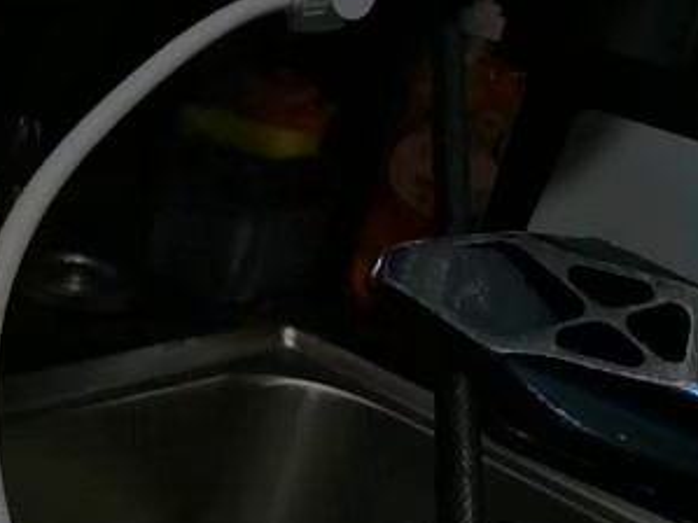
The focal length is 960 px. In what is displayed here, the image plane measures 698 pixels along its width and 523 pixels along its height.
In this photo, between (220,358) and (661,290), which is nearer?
(661,290)

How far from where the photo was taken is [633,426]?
10.9 cm

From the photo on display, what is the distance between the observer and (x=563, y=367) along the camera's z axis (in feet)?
0.350

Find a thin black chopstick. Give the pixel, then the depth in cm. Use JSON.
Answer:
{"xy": [458, 451], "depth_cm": 10.0}

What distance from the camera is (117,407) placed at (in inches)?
20.15

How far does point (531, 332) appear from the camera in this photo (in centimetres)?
10.9

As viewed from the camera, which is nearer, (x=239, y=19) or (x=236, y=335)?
(x=239, y=19)

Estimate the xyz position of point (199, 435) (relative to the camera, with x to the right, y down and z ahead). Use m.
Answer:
(-0.089, 0.105, 0.562)

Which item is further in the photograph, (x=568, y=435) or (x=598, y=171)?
(x=598, y=171)

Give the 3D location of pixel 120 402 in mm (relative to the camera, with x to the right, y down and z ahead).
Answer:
(-124, 77, 513)

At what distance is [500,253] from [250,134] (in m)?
0.512

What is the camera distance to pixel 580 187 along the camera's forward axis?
30.74 inches

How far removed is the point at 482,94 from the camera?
66.2 cm

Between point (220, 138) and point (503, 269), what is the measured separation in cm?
51.4

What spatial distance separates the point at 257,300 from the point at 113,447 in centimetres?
17.6

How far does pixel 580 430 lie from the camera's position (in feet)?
0.346

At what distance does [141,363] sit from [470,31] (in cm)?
32.1

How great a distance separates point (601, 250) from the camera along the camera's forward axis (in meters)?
0.119
